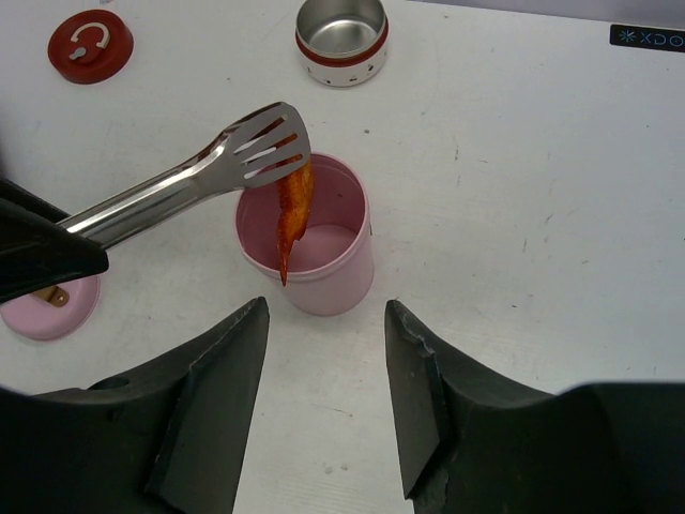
### What's the range from the camera to the surface at 560,314, in cm?
Roughly 43 centimetres

### How far does the surface at 638,324 lie from the point of view of this shot, in cm?
Roughly 42 centimetres

### the surface at 223,402 or the surface at 285,75 nearer to camera
The surface at 223,402

### What's the depth to the surface at 538,120, in cm?
Roughly 50 centimetres

